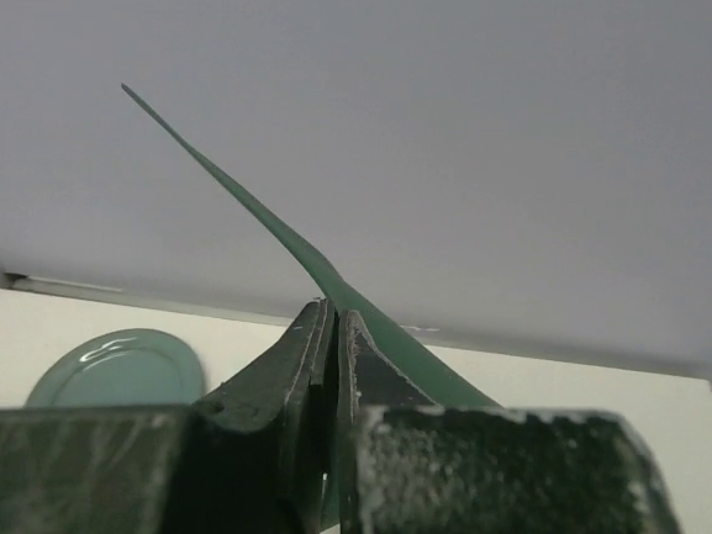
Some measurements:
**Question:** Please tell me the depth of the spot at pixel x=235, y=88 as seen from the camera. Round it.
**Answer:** 20 inches.

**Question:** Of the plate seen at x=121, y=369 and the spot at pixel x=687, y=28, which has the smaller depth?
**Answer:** The spot at pixel x=687, y=28.

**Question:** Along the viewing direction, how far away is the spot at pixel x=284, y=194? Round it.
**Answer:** 24 inches.

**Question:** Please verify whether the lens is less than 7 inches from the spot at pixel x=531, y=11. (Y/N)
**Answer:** N.

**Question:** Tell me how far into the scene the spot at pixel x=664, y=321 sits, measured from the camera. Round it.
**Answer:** 25 inches.

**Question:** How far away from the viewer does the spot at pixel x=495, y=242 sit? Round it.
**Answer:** 24 inches.

